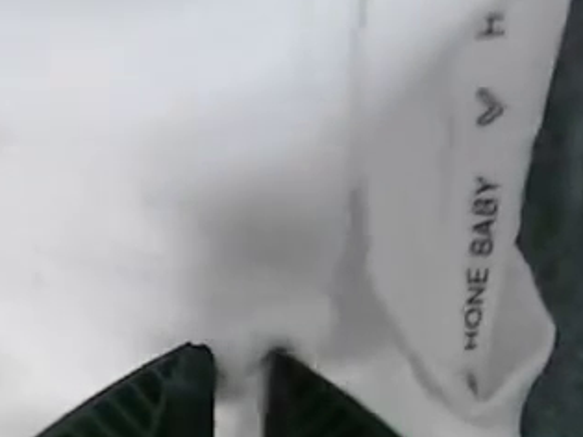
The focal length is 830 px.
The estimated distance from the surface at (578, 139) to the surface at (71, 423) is 0.085 metres.
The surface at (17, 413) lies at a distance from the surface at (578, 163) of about 0.098 metres.
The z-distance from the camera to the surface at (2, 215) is 0.126 metres.
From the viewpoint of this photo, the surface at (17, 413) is 0.135 metres away.
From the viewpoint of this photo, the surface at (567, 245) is 0.136 metres away.
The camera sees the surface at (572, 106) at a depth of 0.127 metres.
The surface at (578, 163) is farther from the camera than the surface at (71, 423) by 0.026 metres.
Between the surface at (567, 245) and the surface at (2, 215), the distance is 0.089 metres.
